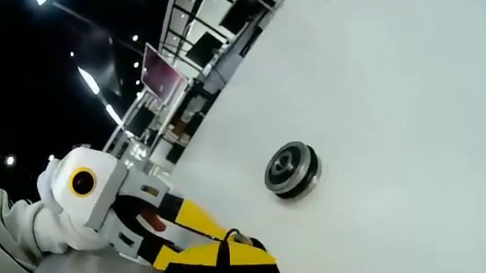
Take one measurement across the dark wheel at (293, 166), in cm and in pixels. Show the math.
Real size ≈ 4.0 cm
Endpoints: (271, 190), (312, 148)
Size in the image = sqrt((312 - 271)^2 + (190 - 148)^2) = 59 px
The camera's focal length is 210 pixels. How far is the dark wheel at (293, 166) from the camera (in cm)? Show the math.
Depth = focal length * real size / size in the image = 210 * 4.0 / 59 = 14.2 cm
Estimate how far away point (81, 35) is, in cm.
58.4
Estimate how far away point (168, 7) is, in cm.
341.4
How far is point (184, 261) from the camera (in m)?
0.074
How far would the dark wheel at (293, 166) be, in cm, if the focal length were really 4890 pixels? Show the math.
Depth = focal length * real size / size in the image = 4890 * 4.0 / 59 = 331.5 cm
